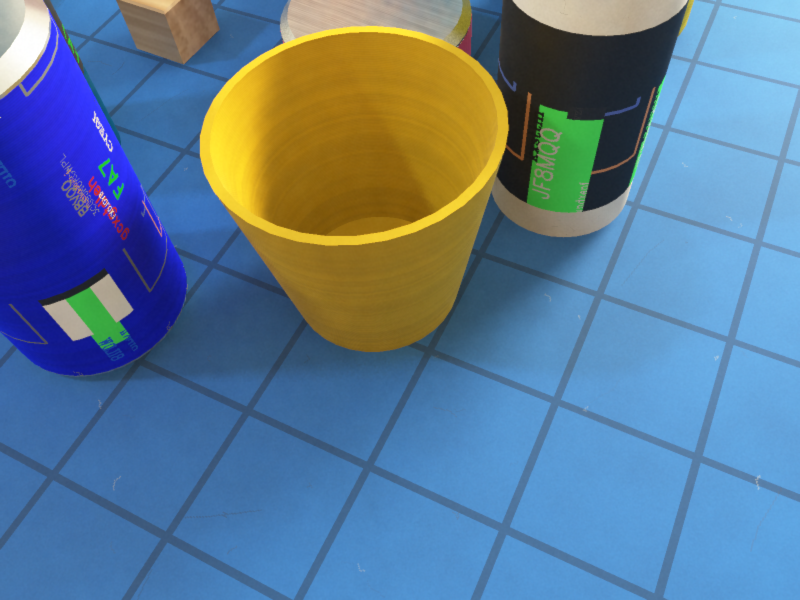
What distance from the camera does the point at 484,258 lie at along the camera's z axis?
0.916ft

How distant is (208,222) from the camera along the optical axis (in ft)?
0.98

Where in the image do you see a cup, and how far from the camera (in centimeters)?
(357,172), 27.2 centimeters

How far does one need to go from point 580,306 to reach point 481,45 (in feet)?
0.51

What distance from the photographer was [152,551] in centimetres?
22.5

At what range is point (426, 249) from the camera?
0.20 metres

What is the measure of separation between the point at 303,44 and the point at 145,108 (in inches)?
5.50

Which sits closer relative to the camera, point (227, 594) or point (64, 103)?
point (64, 103)

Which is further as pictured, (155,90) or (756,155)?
(155,90)

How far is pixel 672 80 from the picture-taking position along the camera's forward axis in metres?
0.33

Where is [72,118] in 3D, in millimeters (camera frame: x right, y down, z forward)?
(-87, -48, 191)

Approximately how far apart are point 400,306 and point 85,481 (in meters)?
0.12

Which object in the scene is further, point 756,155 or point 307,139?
point 756,155

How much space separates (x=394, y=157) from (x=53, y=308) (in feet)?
0.42

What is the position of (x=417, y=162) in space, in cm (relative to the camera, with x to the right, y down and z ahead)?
(0.6, -5.1, 26.3)

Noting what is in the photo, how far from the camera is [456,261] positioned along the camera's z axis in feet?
0.73

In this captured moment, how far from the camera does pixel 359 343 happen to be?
252mm

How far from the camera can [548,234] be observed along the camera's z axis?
0.28 meters
